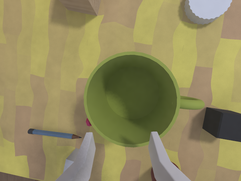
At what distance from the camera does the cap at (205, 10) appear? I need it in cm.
15.7 centimetres.
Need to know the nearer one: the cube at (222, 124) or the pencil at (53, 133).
The cube.
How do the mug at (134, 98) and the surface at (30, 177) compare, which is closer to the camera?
The mug at (134, 98).
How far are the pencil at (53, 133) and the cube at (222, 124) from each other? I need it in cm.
26.0 centimetres.
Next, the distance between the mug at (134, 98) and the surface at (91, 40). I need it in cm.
12.2 centimetres.
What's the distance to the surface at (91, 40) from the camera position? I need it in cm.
19.4 centimetres.
